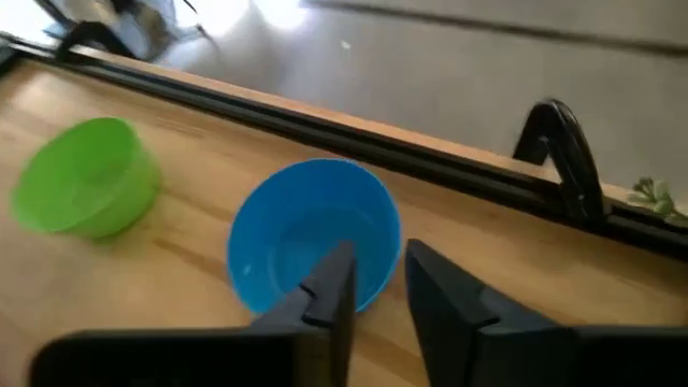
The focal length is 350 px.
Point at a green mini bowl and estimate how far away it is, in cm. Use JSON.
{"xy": [84, 191], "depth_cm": 34.5}
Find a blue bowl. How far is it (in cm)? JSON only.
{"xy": [320, 203], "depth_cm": 28.2}
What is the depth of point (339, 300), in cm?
6.7
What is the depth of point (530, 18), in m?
1.310
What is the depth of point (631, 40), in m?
1.170
